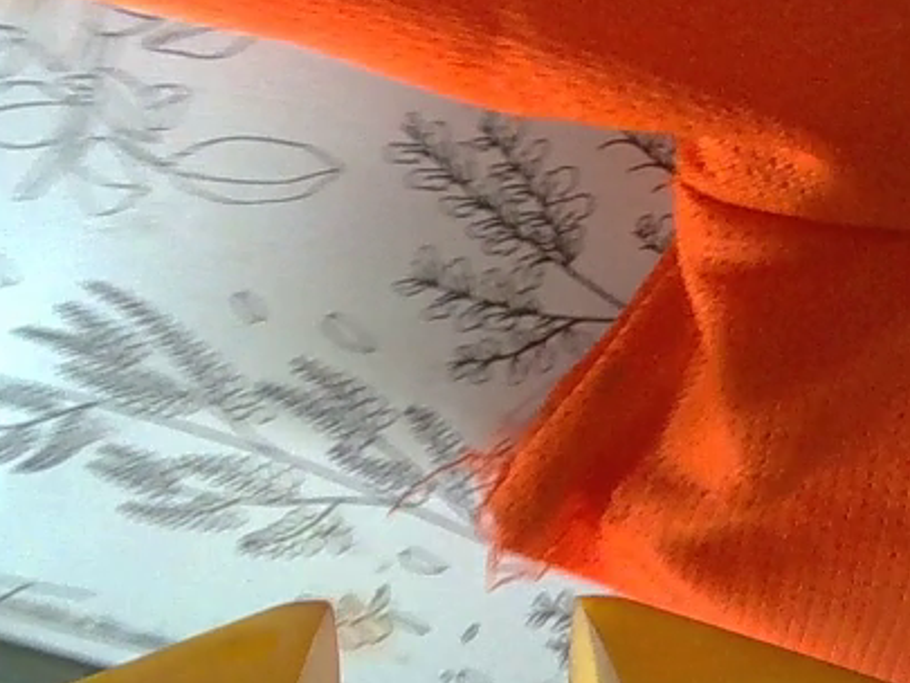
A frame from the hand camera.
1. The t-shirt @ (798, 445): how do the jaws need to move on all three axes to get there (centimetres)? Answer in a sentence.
Measured from the fingertips in the gripper frame, the t-shirt @ (798, 445) lies 3.8 centimetres right, 1.7 centimetres up and 1.2 centimetres forward.
